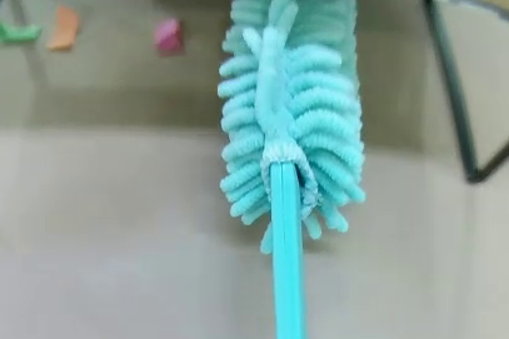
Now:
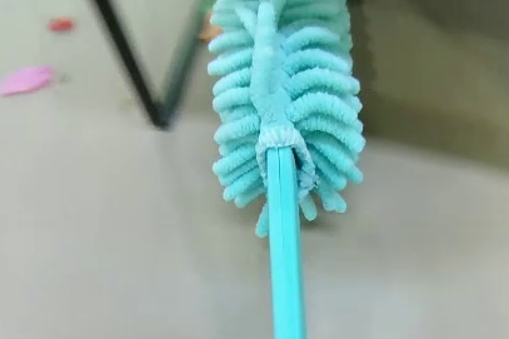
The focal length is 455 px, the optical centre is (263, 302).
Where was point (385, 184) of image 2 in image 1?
[81, 161]
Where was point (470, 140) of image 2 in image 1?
[173, 105]
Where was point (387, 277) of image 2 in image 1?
[74, 243]
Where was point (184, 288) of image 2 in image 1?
out of view
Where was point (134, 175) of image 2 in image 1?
out of view
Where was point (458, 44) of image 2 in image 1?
[181, 21]
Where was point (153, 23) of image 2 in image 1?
out of view
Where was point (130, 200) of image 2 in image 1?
out of view
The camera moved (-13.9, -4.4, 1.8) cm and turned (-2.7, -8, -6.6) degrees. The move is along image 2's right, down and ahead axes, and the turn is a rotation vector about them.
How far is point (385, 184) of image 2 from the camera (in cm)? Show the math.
Same point in image 1: (81, 161)
Lens distortion: too large to triangulate
Depth ≈ 25.5 cm
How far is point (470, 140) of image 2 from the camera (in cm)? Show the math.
Same point in image 1: (173, 105)
Lens distortion: too large to triangulate
Depth ≈ 26.0 cm
